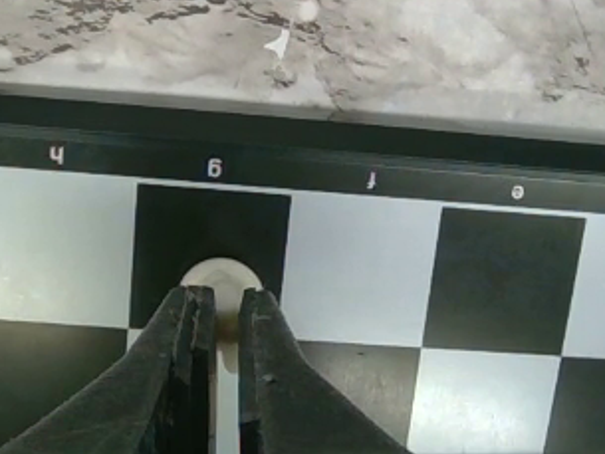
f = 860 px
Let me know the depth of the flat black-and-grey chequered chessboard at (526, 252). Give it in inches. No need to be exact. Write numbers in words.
Seven inches
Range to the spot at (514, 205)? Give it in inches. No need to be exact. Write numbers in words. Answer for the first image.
Seven inches
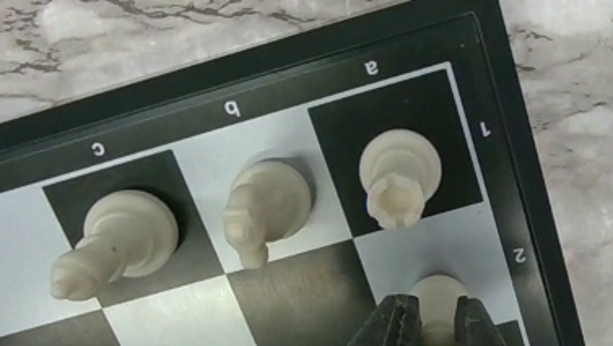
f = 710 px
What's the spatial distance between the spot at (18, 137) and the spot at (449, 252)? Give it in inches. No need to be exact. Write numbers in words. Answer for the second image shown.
Four inches
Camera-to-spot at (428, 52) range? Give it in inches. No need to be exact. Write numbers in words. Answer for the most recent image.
Six inches
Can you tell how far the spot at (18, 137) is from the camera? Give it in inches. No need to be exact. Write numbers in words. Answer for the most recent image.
Seven inches
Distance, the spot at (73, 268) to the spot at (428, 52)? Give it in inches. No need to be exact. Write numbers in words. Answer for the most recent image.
Three inches
